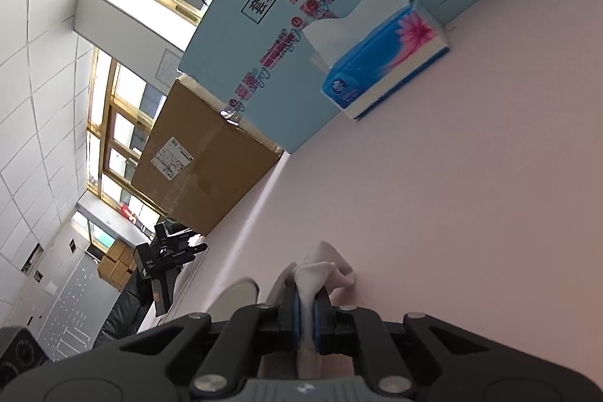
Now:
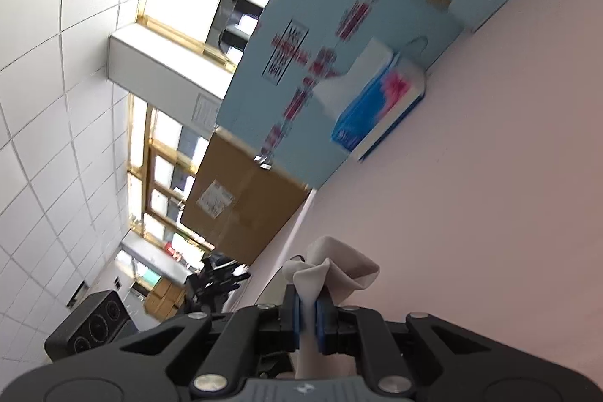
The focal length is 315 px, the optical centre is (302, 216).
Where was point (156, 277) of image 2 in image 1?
[112, 240]
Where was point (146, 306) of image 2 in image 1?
[100, 269]
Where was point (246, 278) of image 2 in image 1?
[202, 250]
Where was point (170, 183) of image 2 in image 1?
[129, 142]
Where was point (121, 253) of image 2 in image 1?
[77, 214]
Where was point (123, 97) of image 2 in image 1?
[87, 51]
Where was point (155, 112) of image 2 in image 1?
[119, 68]
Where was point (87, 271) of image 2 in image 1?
[42, 233]
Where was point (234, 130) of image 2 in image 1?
[200, 78]
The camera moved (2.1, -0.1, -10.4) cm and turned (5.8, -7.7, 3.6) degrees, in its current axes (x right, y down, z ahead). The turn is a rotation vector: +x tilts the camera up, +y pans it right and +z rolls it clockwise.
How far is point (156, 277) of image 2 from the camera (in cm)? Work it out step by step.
Match in image 1: (112, 240)
Lens distortion: too large to triangulate
Estimated depth ~ 517.3 cm
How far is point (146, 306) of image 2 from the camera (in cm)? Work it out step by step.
Match in image 1: (100, 269)
Lens distortion: too large to triangulate
Estimated depth ~ 493.7 cm
